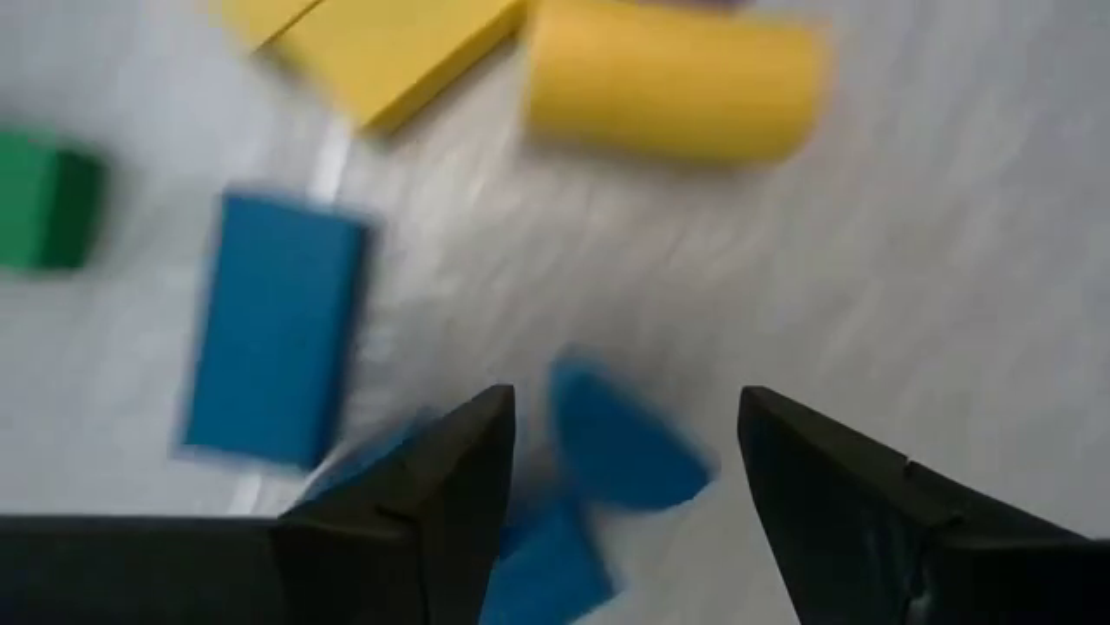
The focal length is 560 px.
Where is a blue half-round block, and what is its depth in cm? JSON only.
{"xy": [637, 469], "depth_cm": 11.6}
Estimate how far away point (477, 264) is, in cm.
13.9
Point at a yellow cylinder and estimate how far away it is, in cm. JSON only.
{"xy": [668, 80], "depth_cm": 11.1}
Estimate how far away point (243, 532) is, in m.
0.04
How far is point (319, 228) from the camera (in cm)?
12.1
